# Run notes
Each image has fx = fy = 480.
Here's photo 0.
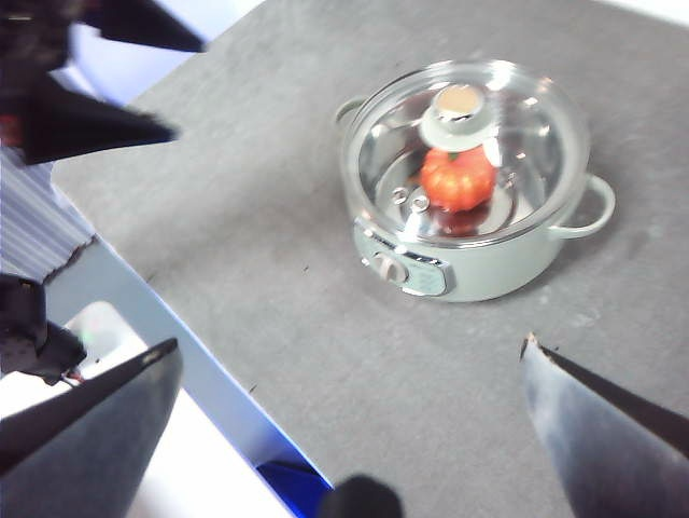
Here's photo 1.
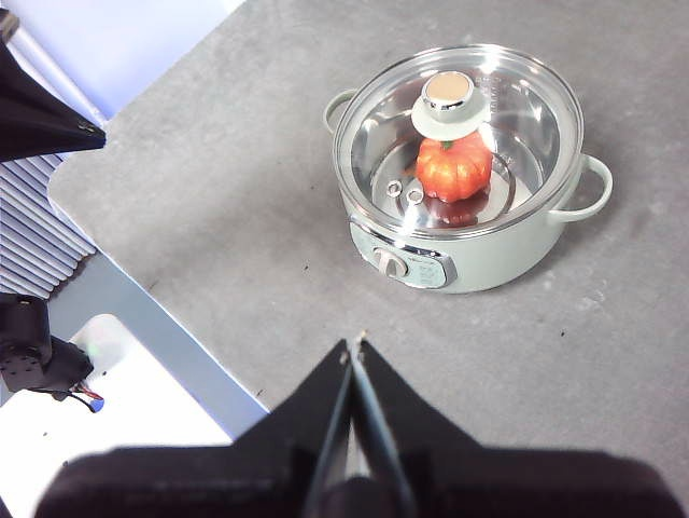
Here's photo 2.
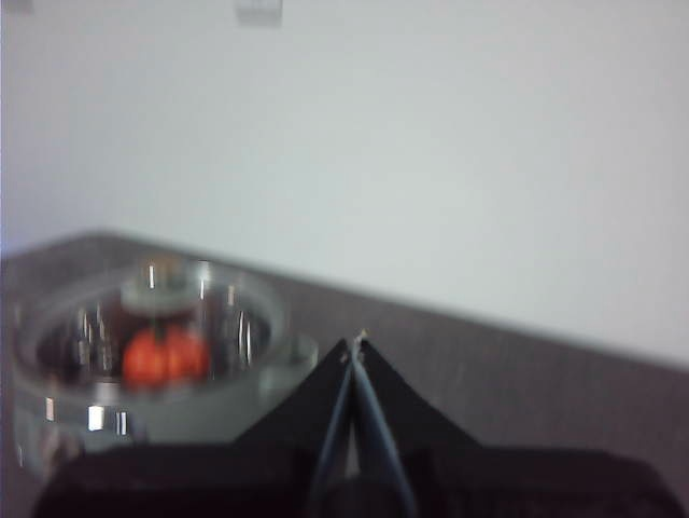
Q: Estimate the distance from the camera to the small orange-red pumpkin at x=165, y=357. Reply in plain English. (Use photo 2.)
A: I'd estimate 46.4 centimeters.
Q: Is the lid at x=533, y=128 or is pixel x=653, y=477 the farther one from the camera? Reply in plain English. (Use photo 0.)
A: The lid at x=533, y=128 is further away.
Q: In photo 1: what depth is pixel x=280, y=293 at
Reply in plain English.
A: Close to 59.1 centimeters.
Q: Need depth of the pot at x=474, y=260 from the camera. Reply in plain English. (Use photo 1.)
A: Looks like 45.2 centimeters.
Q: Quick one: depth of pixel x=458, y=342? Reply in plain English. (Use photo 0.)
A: Looks like 52.6 centimeters.
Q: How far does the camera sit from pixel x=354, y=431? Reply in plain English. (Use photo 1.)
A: Roughly 12.0 centimeters from the viewpoint.
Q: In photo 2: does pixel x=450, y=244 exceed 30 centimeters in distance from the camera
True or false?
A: true
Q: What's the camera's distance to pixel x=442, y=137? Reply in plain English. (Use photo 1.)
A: It's 44.3 centimeters away.
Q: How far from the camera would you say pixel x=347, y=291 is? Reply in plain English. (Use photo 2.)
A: The camera is 88.3 centimeters from pixel x=347, y=291.
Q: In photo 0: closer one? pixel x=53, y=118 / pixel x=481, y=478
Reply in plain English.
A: Should be pixel x=53, y=118.
